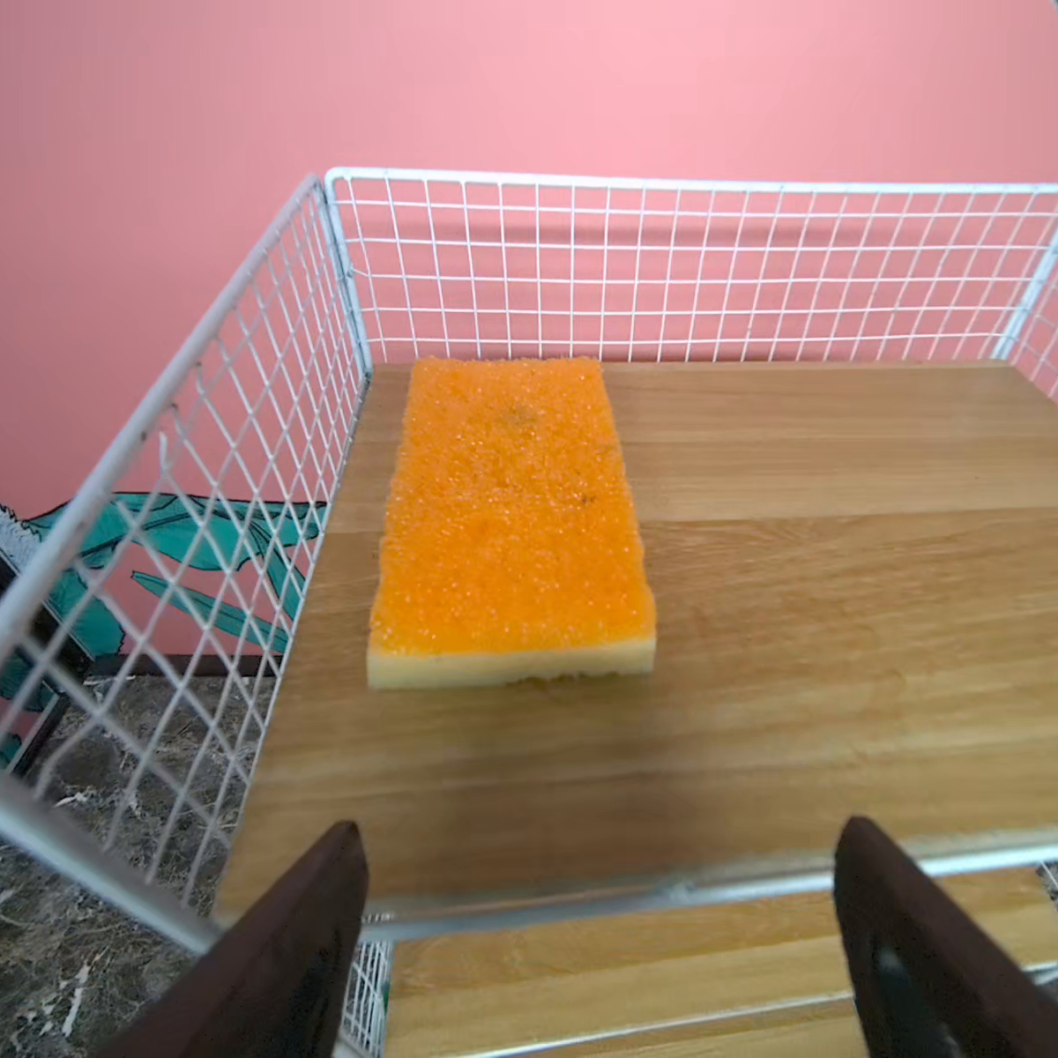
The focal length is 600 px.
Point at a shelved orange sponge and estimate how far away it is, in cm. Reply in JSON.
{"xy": [511, 512], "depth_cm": 16.0}
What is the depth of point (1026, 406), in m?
0.25
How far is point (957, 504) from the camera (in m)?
0.20
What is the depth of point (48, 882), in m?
0.47
